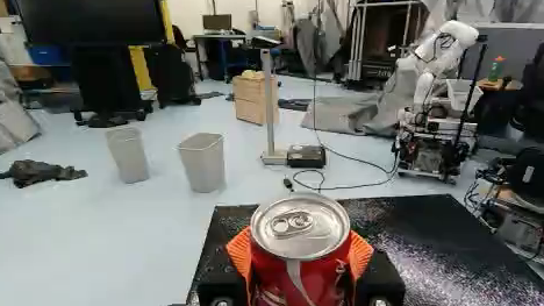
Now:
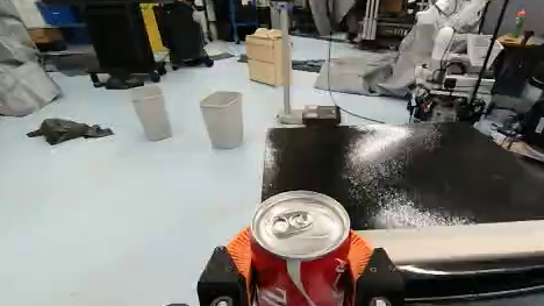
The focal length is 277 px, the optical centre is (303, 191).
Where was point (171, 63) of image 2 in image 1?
[158, 101]
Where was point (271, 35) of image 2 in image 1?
[257, 77]
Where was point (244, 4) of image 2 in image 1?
[235, 46]
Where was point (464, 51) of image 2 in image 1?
[445, 95]
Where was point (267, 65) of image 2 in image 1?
[253, 105]
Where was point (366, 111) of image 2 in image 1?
[352, 150]
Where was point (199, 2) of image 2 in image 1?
[191, 44]
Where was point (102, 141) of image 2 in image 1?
[76, 183]
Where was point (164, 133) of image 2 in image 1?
[141, 175]
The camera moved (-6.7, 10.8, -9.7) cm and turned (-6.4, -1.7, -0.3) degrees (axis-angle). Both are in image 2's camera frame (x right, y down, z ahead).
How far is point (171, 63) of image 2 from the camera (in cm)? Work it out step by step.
Same point in image 1: (158, 101)
Lens distortion: small
With the camera's turn undone = (158, 101) rotated by (6.4, 1.7, 0.3) degrees = (163, 66)
Shift in x = 163 - 171 = -8 px, too small to triangulate
Estimated depth ~ 447.6 cm
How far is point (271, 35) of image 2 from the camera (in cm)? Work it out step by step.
Same point in image 1: (257, 77)
Lens distortion: small
With the camera's turn undone = (257, 77) rotated by (6.4, 1.7, 0.3) degrees = (264, 39)
Shift in x = 264 - 271 = -7 px, too small to triangulate
Estimated depth ~ 323.8 cm
